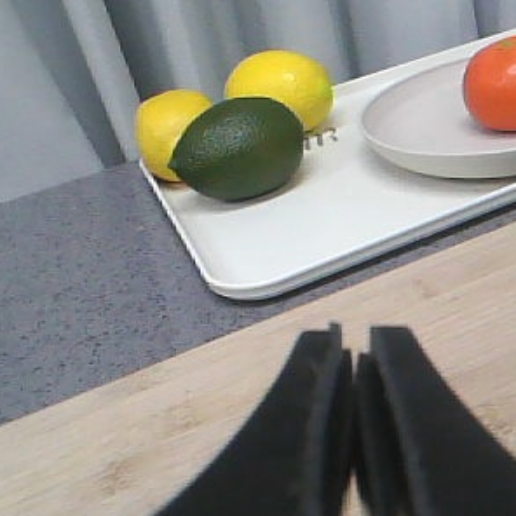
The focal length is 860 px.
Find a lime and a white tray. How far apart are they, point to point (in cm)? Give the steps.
Lime: pixel (237, 152), depth ≈ 53.4 cm
White tray: pixel (349, 206), depth ≈ 53.3 cm
Offset across the image ≈ 7.7 cm
Depth offset = 53.4 - 53.3 = 0.1 cm
Distance = √(offset across the image² + depth offset²) = √(7.7² + 0.1²) = 7.7 cm
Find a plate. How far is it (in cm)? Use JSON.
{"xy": [419, 126], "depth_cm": 63.2}
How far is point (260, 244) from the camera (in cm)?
50.6
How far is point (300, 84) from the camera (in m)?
0.622
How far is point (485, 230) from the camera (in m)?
0.474
